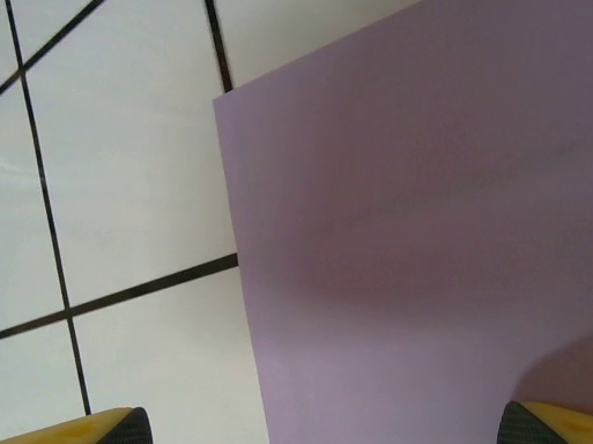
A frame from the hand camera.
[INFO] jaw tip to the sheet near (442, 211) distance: 5.2 cm
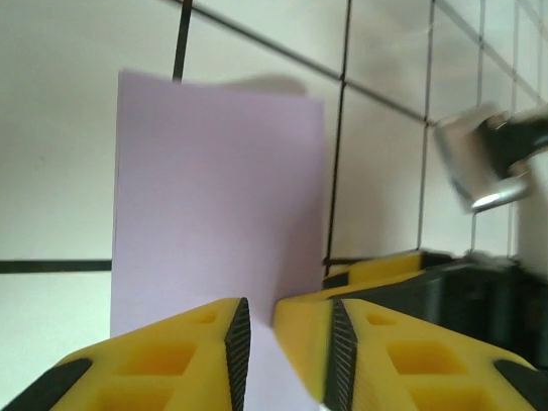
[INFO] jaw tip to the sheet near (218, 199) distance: 8.0 cm
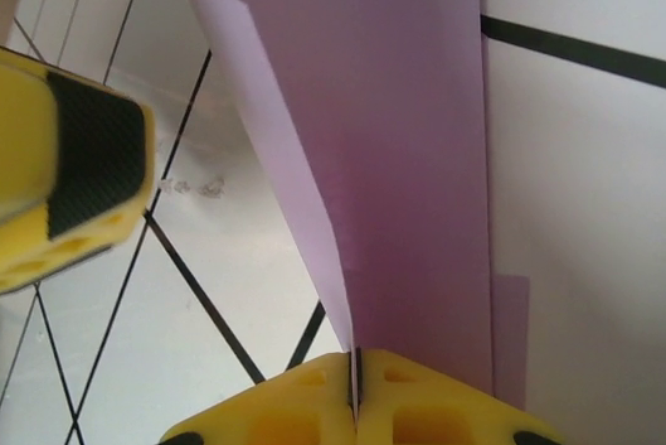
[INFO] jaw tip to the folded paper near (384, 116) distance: 5.4 cm
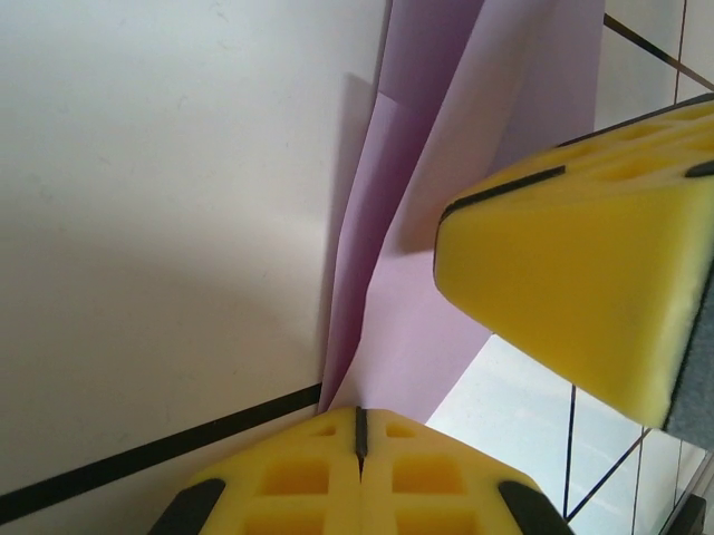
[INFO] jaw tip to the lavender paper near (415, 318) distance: 2.9 cm
